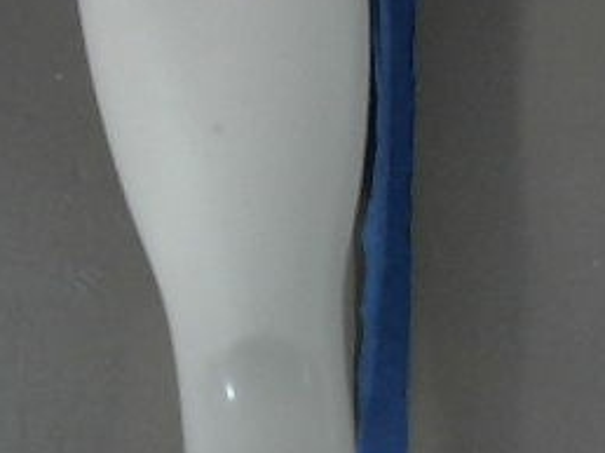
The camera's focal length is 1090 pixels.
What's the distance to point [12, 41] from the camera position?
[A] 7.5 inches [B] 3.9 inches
A
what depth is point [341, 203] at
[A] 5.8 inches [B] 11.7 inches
A
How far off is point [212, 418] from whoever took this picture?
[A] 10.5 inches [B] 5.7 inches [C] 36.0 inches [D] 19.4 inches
B
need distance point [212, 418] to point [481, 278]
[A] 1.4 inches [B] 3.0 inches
B
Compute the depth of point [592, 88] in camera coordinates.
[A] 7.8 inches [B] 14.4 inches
A
